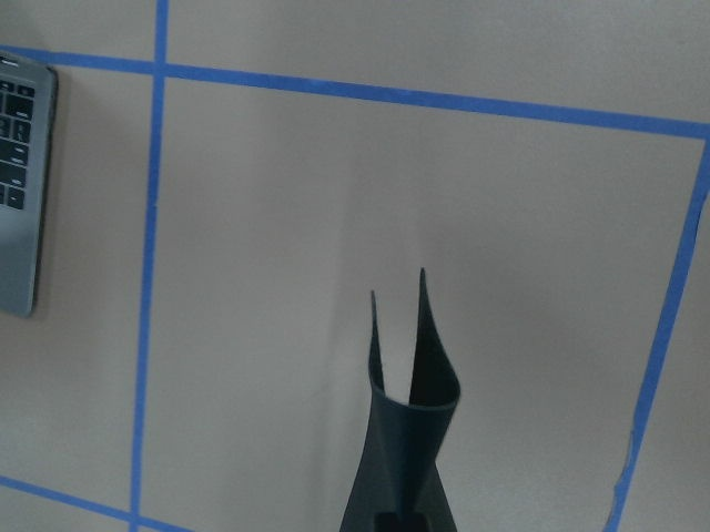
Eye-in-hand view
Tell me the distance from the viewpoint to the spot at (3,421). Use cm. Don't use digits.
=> Forty-nine centimetres
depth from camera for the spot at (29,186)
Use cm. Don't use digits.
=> Forty-three centimetres
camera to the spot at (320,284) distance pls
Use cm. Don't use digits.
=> Forty centimetres
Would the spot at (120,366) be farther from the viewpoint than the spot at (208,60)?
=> Yes
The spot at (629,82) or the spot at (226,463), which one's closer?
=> The spot at (629,82)
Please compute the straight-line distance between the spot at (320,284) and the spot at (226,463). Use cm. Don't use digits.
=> Nineteen centimetres
